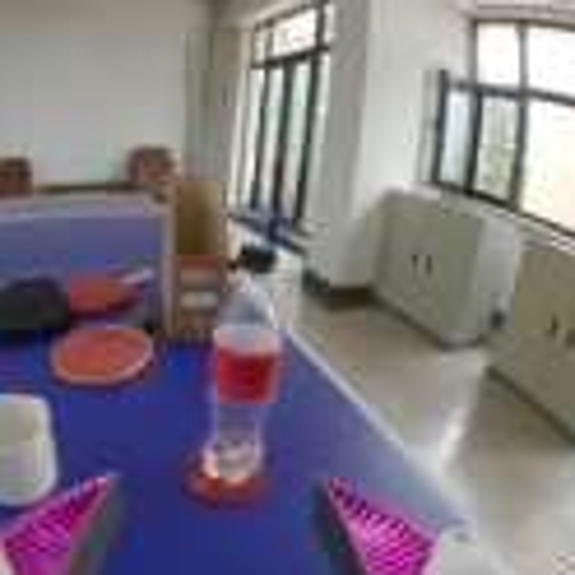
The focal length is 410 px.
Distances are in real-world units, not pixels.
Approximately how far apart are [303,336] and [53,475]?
231.2cm

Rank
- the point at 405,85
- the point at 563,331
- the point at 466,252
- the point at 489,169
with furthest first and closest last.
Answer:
the point at 489,169 > the point at 405,85 > the point at 466,252 > the point at 563,331

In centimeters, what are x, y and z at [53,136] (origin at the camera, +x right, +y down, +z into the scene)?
(-331.4, -233.9, 496.6)

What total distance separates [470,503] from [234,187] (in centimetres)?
533.4

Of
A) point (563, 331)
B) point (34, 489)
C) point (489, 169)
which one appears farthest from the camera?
point (489, 169)

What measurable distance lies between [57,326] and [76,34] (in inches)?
238.72

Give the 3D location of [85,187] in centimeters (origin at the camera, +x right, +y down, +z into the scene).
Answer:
(-295.5, -157.7, 544.8)

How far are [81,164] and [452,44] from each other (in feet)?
17.09

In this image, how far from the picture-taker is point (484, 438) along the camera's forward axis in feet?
5.83

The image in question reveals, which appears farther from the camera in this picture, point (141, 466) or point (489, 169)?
point (489, 169)

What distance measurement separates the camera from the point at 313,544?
12.99 inches

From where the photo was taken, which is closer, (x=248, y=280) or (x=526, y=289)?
(x=248, y=280)

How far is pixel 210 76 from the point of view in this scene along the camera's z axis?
18.987 ft

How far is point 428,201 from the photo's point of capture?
2.73m

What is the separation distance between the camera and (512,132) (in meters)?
3.13

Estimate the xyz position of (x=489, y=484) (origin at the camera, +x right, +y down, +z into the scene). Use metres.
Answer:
(0.930, 0.816, 1.464)

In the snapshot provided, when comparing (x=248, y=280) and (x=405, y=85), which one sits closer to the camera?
(x=248, y=280)

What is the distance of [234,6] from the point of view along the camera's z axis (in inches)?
199.26

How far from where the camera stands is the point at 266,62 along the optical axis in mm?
4909

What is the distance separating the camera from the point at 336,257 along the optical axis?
316.2 centimetres

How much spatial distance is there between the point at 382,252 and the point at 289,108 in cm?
250.0

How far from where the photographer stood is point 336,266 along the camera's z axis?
316.4 cm

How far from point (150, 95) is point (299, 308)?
4.47m
